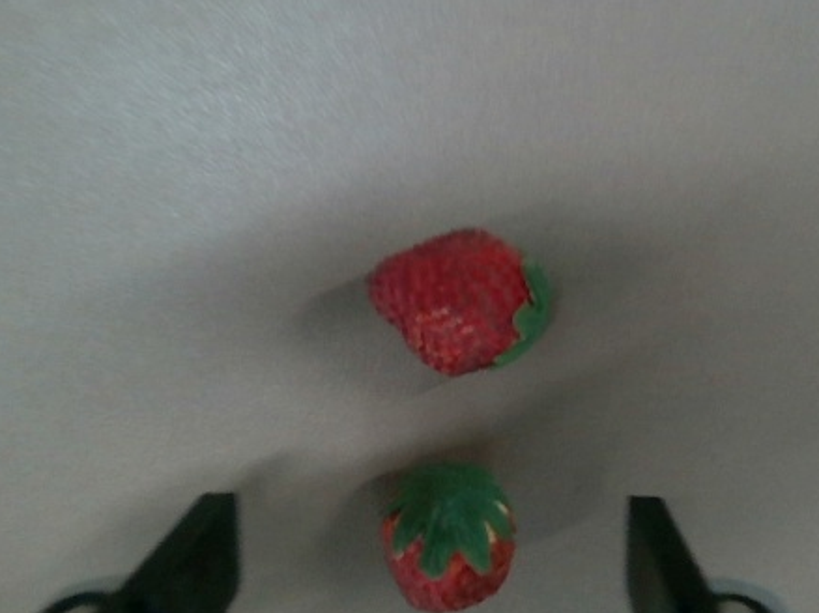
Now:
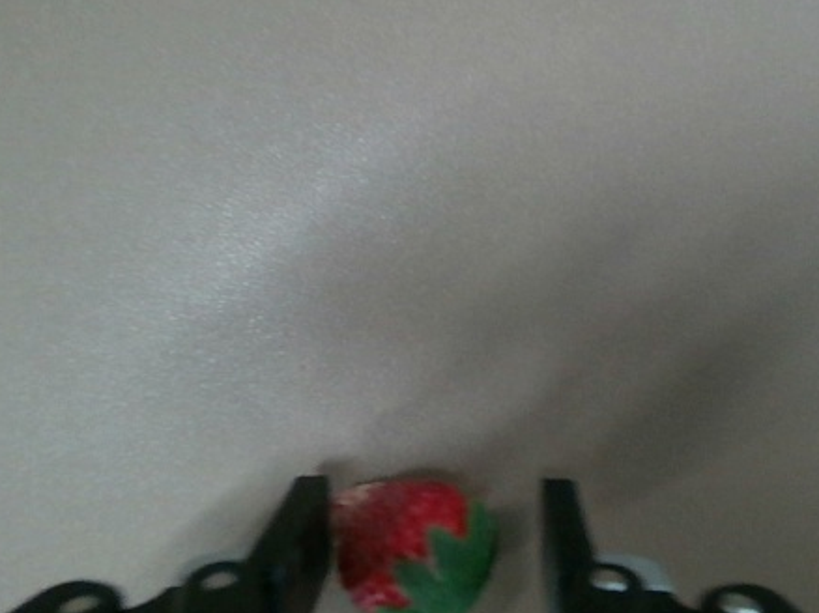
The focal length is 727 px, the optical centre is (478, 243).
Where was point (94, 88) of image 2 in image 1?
out of view
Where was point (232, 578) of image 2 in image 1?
on the gripper
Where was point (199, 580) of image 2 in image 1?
on the gripper
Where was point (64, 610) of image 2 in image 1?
on the gripper
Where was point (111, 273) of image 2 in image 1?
out of view
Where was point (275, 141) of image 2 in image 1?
out of view
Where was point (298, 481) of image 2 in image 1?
on the gripper
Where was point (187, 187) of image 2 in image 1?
out of view
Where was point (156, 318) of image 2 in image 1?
out of view
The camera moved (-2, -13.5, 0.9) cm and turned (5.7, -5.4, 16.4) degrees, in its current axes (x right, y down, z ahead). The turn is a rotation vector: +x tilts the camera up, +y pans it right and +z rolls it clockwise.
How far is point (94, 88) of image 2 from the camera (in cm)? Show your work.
Match in image 1: out of view, so can't triangulate
Estimated depth ≈ 16.4 cm
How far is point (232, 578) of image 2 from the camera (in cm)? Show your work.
Match in image 1: it moves with the camera, so can't triangulate
Estimated depth ≈ 11.5 cm
